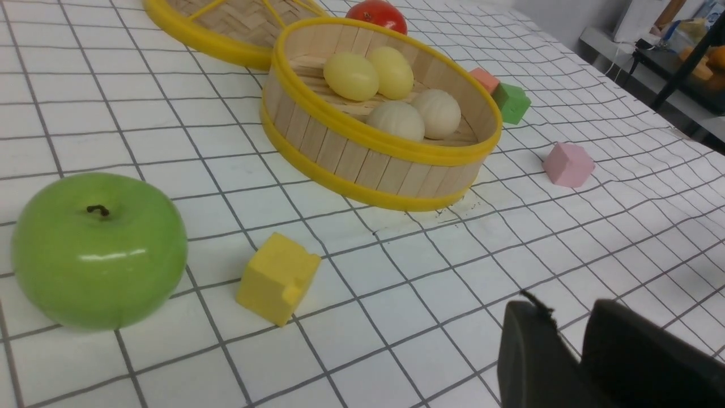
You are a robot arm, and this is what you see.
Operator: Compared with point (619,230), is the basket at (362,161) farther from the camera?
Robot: no
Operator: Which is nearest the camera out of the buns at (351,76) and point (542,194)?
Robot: buns at (351,76)
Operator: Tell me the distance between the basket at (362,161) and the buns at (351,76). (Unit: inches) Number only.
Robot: 3.9
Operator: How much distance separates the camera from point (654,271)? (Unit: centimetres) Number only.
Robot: 49.6
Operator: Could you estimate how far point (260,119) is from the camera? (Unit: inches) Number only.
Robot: 18.0
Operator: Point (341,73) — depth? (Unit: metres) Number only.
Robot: 0.457
